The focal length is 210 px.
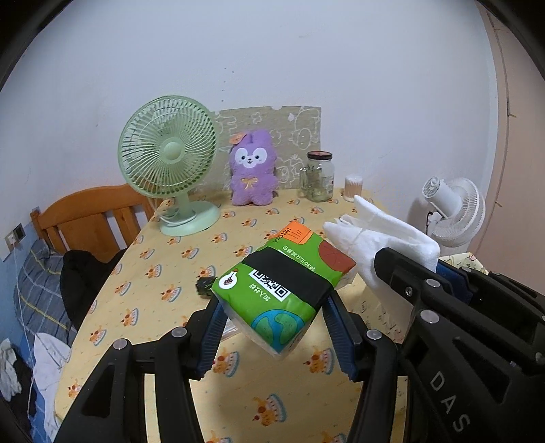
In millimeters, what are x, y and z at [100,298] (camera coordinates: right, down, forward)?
(-352, 120, 301)

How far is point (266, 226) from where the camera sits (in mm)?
501

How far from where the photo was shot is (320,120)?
58.6 cm

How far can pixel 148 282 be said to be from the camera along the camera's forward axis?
34.6cm

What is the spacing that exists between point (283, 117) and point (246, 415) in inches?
27.63

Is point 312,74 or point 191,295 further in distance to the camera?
point 312,74

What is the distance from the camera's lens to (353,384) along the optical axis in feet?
0.625

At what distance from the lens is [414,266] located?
0.285ft

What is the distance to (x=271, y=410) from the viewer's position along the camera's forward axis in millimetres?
173

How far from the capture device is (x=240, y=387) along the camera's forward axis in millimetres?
198

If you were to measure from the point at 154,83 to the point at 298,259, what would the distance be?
2.391 feet

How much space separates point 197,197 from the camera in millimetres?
669

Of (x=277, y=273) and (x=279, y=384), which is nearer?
(x=277, y=273)

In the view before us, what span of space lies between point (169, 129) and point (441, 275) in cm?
44.6

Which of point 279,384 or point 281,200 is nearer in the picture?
point 279,384

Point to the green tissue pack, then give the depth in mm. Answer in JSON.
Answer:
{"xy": [290, 276], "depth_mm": 108}

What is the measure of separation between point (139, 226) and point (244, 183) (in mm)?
490

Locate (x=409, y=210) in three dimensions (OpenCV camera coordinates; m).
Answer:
(0.593, -0.125, 0.785)
